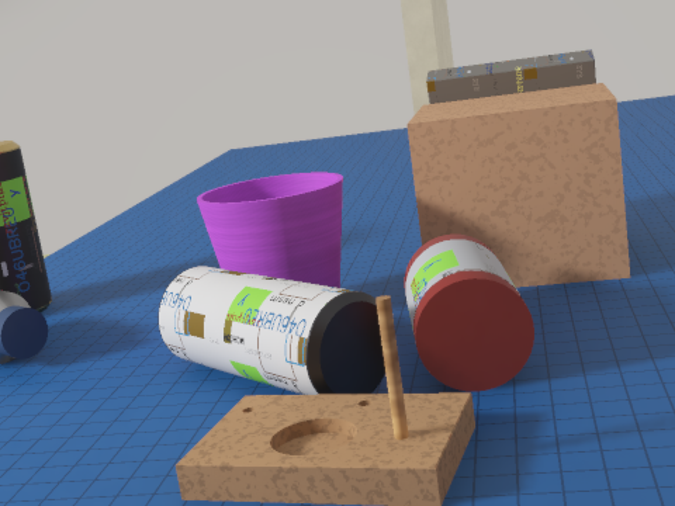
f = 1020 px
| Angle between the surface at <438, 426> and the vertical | 90° |
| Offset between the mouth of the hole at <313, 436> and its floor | 6 mm |
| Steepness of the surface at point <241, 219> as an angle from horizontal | 81° |
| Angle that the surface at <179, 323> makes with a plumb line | 11° |
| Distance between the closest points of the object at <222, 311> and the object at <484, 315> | 10 mm |
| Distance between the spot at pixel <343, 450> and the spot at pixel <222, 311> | 138 mm |
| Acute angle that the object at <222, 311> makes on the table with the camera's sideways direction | 48° |
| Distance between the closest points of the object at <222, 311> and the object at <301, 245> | 17 mm |
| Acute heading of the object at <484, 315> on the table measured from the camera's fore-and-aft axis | 2° |
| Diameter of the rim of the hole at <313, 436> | 35 mm |
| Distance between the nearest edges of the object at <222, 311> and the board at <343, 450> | 6 mm |
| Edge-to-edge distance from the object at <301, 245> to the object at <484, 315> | 51 mm |
